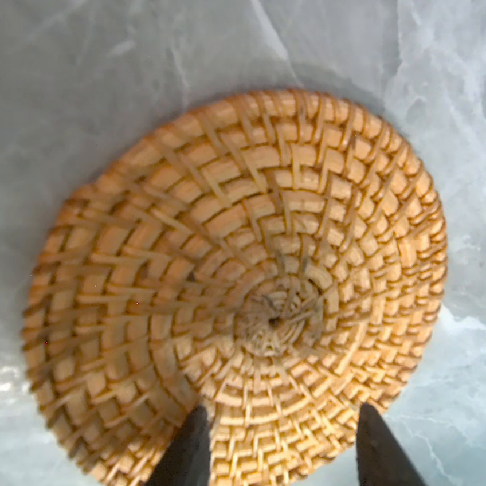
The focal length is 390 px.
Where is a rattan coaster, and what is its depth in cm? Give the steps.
Position in the image: (241, 268)
Edges: (55, 434), (421, 163)
Size in the image = √((421 − 55)² + (434 − 163)²) = 455 px
Real size ≈ 10.3 cm
Distance = focal length × real size ÷ size in the image = 390 × 10.3 ÷ 455 = 8.8 cm
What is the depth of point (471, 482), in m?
0.174
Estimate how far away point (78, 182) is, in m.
0.076
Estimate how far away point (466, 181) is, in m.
0.116
